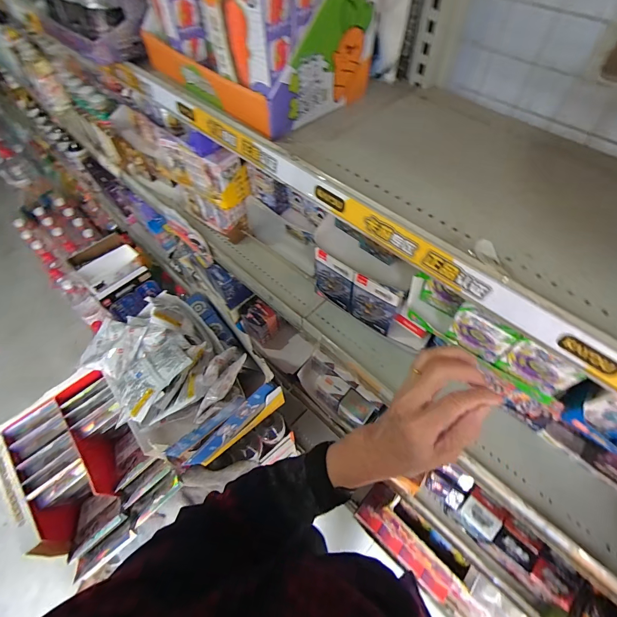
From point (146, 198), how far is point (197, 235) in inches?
13.63

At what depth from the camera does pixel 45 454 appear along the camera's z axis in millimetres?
585

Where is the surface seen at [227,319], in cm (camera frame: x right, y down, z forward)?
(-16.8, 2.4, 70.2)

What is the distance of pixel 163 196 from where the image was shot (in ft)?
3.106

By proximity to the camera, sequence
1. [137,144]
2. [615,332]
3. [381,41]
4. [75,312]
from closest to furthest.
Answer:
[615,332], [381,41], [137,144], [75,312]

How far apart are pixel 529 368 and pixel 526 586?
500 millimetres

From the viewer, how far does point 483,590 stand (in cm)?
83.4

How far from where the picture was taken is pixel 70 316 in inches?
57.39

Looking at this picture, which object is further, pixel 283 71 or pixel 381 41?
pixel 381 41

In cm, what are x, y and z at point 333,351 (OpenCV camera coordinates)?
(5.1, 8.9, 70.2)

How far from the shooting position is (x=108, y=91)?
0.806 metres

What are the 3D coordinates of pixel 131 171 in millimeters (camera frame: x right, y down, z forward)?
(-528, -410, 1009)

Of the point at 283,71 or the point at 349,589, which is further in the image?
the point at 283,71

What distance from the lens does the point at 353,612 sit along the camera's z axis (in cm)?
25.5

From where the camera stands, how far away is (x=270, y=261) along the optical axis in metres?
0.827

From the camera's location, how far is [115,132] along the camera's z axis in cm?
91.5

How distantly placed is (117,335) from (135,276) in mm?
596

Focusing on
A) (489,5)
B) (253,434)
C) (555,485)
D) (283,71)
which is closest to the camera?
(283,71)

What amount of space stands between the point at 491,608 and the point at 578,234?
3.111ft

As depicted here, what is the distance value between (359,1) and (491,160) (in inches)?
9.49

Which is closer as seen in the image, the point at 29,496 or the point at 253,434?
the point at 29,496

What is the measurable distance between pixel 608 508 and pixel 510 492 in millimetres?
142

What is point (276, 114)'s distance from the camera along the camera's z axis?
415 millimetres
